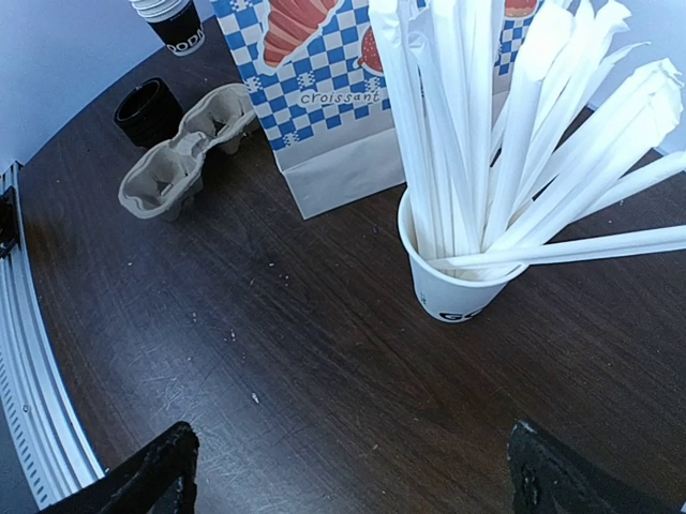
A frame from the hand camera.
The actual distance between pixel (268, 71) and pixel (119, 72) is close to 0.69m.
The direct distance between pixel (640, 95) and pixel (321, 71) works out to 0.19m.
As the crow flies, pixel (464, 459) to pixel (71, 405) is 0.40m.
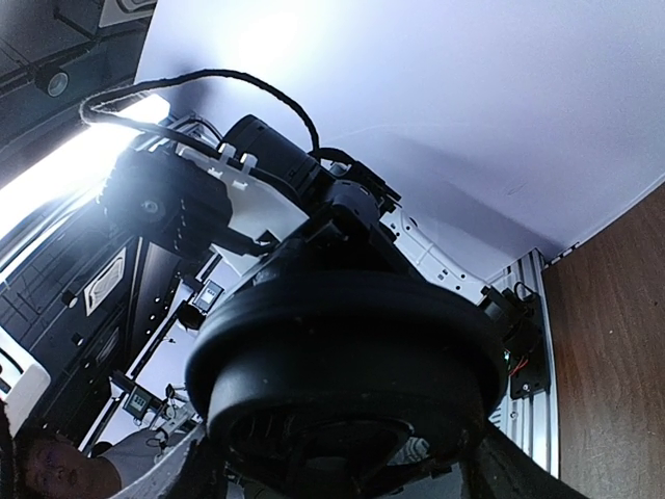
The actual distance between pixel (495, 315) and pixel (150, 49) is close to 0.87m.
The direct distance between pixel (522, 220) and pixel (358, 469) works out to 0.66m.
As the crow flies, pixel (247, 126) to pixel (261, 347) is 0.18m.
